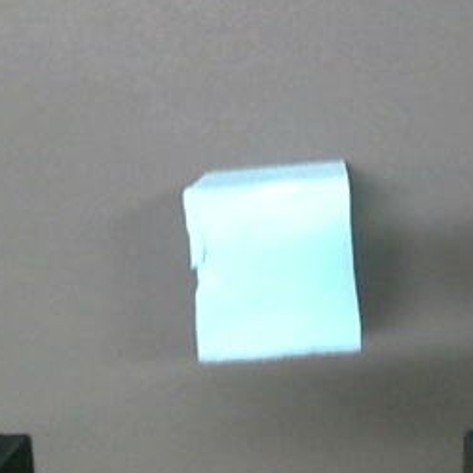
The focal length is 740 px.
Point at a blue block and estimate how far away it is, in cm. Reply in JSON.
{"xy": [268, 230], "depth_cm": 24.8}
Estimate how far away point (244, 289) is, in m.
0.250
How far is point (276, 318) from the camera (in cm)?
25.0
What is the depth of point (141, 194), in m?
0.314
